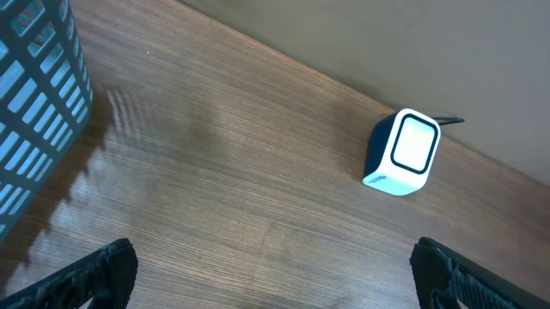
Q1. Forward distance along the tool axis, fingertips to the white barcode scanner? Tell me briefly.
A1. Close to 328mm.

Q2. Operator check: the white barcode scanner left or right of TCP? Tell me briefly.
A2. Right.

